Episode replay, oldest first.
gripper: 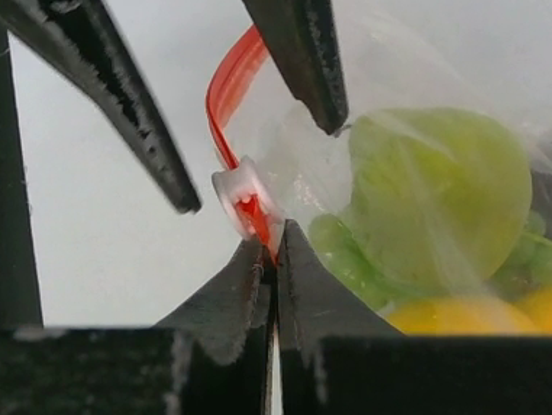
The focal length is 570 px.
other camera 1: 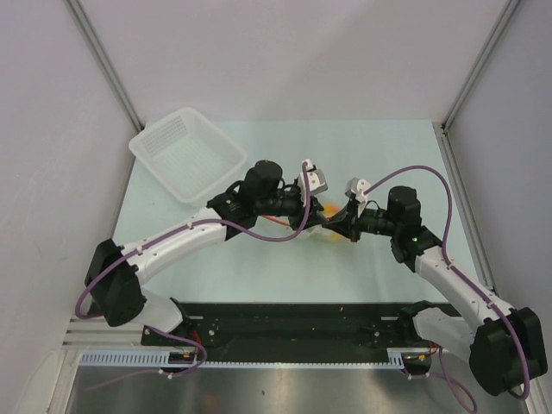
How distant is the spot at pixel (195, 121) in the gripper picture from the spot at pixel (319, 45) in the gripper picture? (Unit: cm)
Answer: 29.1
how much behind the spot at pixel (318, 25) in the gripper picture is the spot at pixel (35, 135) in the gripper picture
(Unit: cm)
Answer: 29.6
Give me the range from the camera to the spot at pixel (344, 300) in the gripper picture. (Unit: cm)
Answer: 9.1
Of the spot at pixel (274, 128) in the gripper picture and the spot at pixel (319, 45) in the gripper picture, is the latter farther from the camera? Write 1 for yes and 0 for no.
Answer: 0
